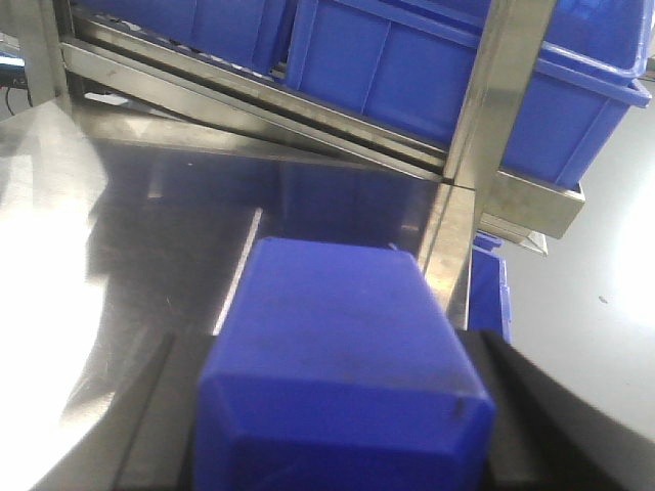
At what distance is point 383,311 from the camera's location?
90mm

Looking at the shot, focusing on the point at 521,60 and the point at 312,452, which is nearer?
the point at 312,452

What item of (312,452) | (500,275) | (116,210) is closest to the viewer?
(312,452)

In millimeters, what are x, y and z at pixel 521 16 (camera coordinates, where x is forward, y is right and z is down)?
(534, 199, -223)

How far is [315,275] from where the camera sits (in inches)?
3.96

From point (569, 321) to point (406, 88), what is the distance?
126.6 cm

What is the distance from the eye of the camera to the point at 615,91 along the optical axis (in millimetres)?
608

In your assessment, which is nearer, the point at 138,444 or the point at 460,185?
the point at 138,444

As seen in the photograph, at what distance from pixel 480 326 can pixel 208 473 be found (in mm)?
1140

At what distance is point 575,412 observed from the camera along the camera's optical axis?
0.265 feet

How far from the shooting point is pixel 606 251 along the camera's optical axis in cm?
201.8

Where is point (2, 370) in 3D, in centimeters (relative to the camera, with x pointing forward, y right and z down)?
(34.7, -22.1, 9.4)

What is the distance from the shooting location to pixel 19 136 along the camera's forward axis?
614mm

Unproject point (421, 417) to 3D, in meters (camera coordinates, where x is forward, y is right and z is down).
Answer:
(0.068, 0.012, 0.025)

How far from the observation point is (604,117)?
63.1 centimetres

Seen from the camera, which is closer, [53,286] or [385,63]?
[53,286]

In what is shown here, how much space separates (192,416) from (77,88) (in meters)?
0.784

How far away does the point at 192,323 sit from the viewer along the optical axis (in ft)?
1.319

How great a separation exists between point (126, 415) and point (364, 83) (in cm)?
65.8

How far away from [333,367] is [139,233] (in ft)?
1.487

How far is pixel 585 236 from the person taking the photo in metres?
2.083

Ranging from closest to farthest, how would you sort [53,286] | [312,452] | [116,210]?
[312,452]
[53,286]
[116,210]

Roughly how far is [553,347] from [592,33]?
1009 mm
